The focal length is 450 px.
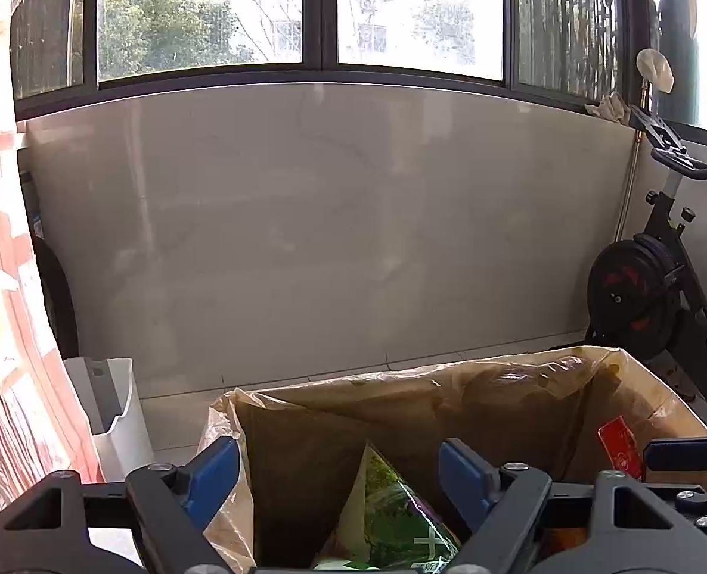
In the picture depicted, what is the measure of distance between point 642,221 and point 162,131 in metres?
1.811

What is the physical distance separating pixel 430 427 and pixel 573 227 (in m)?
1.658

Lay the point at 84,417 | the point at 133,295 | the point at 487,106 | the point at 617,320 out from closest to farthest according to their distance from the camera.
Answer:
the point at 84,417 → the point at 133,295 → the point at 487,106 → the point at 617,320

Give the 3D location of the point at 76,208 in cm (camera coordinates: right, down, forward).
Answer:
(-80.0, -25.2, 110.7)

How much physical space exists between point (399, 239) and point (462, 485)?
138.0 cm

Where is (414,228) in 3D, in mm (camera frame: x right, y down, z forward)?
(201, -197, 1468)

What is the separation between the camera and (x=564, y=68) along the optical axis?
156.6cm

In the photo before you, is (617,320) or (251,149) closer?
(251,149)

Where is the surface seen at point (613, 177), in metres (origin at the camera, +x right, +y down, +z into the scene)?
(1.110, -0.498, 1.636)

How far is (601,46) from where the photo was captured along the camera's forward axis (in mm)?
1576

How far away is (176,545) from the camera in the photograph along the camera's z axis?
6.1cm

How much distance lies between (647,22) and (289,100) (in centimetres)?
170.2

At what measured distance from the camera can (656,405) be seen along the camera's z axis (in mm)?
246

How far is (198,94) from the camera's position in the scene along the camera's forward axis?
3.671 ft

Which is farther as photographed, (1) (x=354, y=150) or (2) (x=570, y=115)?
(2) (x=570, y=115)

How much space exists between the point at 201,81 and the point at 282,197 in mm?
442

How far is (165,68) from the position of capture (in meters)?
1.173

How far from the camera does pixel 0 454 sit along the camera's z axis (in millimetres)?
395

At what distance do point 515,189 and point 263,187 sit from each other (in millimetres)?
892

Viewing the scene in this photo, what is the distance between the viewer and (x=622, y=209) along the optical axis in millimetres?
1691

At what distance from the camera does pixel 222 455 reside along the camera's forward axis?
11.5 cm

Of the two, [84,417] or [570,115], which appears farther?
[570,115]

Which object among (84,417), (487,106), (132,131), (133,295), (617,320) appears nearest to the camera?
(84,417)
